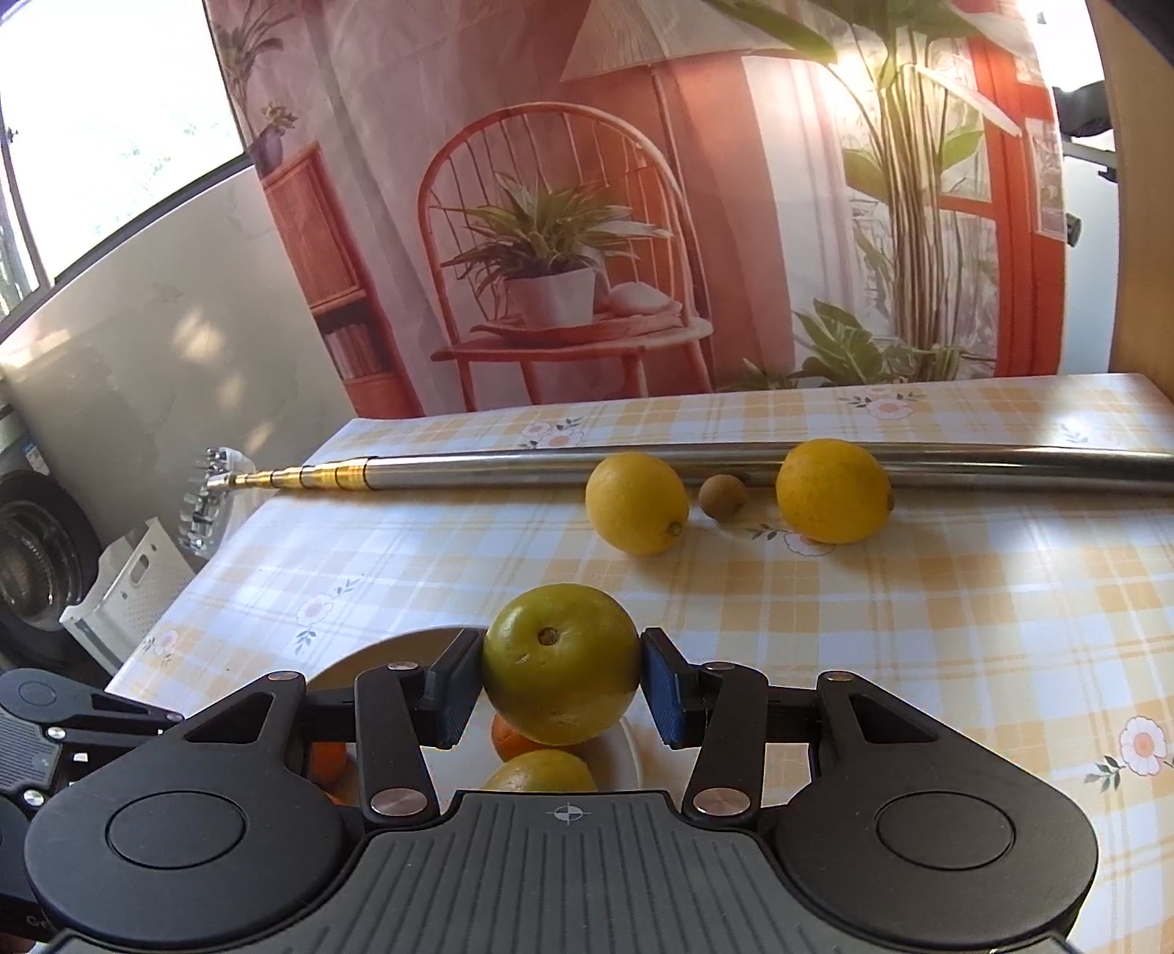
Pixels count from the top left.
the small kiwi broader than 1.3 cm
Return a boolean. true
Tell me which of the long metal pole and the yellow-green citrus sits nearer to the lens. the yellow-green citrus
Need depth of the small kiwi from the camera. 31.2 cm
